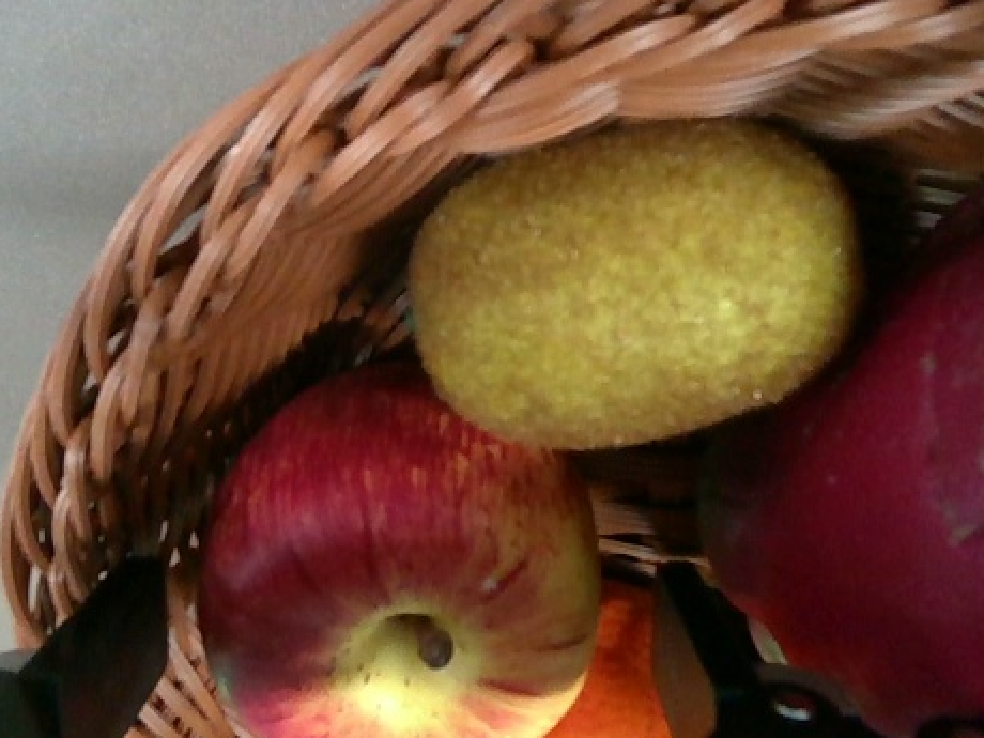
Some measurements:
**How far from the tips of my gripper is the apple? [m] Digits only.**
0.045

